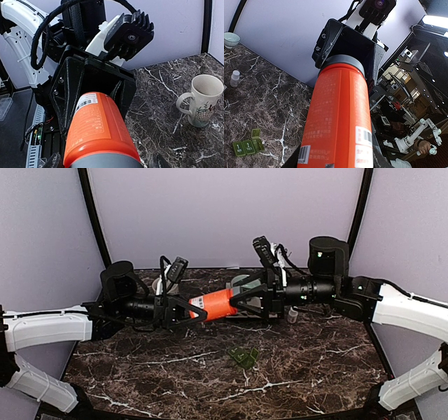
How far back from the lens is the surface at (149, 138) (mm)? No need to be exact. Approx. 471 millimetres
How far back from the lens is the beige mug at (205, 100) (mm)? No need to be exact. Approx. 387 millimetres
How far back from the lens is the surface at (101, 44) (mm)? No need to be exact. Approx. 206 millimetres
How far back from the lens is the surface at (85, 107) (mm)? No need to be exact. Approx. 140 millimetres
How far back from the lens is the surface at (84, 151) (mm)? No need to be exact. Approx. 93 millimetres
How far back from the lens is the surface at (155, 23) (mm)? No need to be exact. Approx. 705 millimetres
For the surface at (211, 128) and the surface at (51, 6), which is farther from the camera? The surface at (51, 6)
